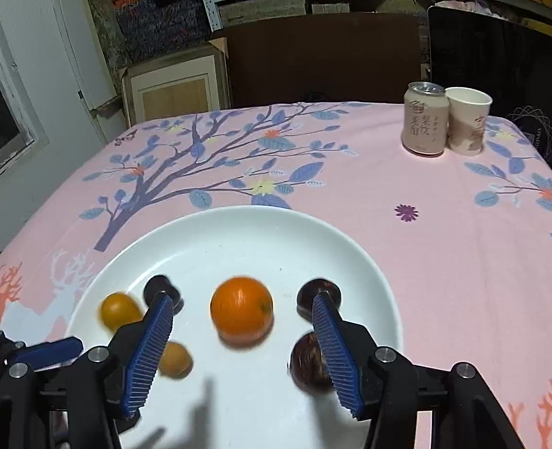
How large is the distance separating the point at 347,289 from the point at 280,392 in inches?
3.59

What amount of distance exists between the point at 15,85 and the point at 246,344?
1.504 meters

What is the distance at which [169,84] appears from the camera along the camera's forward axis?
123.6 centimetres

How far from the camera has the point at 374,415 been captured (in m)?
0.061

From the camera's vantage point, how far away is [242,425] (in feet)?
0.518

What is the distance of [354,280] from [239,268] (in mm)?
102

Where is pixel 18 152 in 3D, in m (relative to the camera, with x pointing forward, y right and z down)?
(0.942, -1.202, -0.348)

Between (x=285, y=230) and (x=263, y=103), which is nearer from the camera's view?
(x=285, y=230)

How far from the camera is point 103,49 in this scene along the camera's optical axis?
3.859ft

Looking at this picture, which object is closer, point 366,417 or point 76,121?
point 366,417

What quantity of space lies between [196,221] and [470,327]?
26.4 cm

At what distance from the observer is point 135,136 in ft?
1.873

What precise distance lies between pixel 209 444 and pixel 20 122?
1527 millimetres

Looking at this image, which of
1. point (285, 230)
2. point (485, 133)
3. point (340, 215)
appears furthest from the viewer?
point (485, 133)

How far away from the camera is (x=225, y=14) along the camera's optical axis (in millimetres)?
1064

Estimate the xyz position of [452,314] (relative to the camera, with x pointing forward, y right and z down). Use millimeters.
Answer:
(196, 145, 71)

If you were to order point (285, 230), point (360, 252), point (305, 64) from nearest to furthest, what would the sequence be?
point (360, 252) < point (285, 230) < point (305, 64)

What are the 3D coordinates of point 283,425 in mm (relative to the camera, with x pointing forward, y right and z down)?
(156, 8, 129)

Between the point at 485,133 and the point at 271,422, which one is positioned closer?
the point at 271,422

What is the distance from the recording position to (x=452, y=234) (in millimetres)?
255

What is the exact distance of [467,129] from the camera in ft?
1.050

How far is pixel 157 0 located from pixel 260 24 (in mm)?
660

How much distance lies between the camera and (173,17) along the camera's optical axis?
3.727ft
